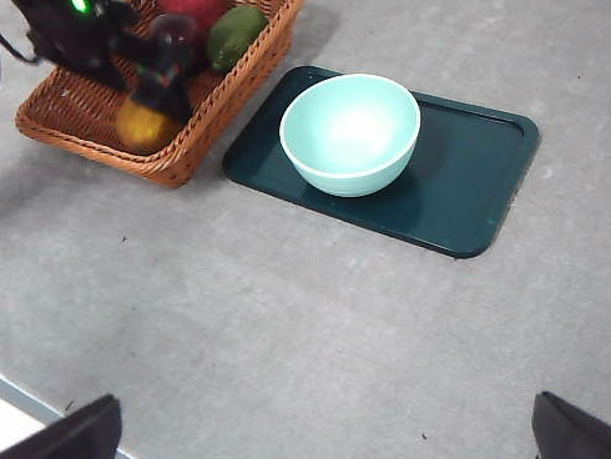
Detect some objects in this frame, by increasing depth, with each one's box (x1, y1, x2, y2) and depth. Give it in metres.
- dark green tray: [223, 66, 539, 258], 0.490 m
- mint green bowl: [279, 74, 420, 197], 0.526 m
- green avocado: [207, 5, 268, 74], 0.561 m
- red fruit: [150, 14, 207, 75], 0.565 m

